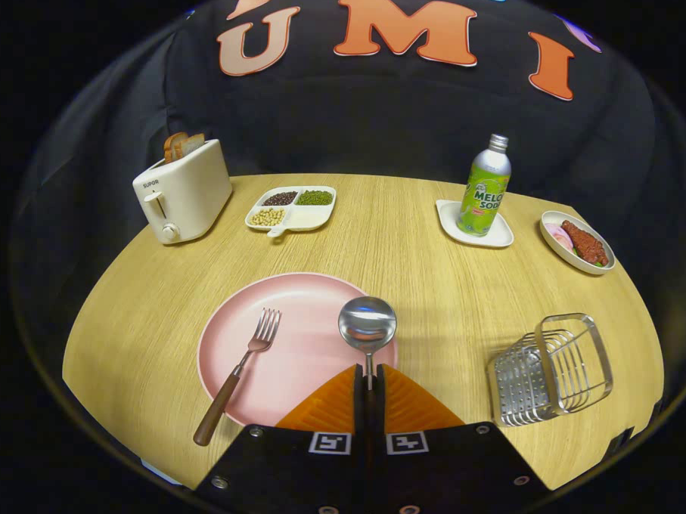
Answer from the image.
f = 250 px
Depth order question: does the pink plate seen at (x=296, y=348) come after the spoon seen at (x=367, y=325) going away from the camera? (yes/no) yes
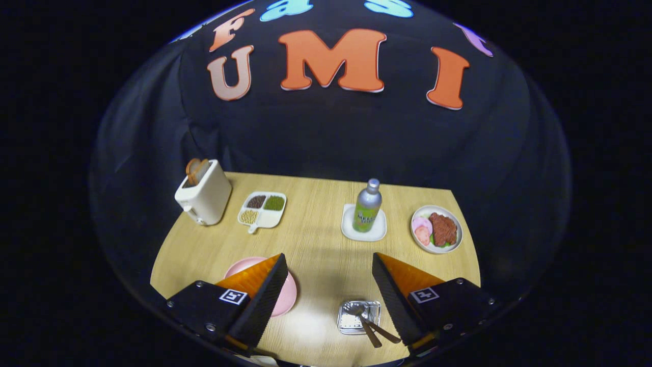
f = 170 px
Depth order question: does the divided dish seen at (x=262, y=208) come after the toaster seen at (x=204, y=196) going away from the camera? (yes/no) yes
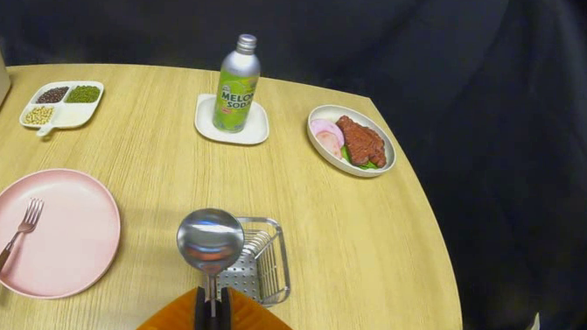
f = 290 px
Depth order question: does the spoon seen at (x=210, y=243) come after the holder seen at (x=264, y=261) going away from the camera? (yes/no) no
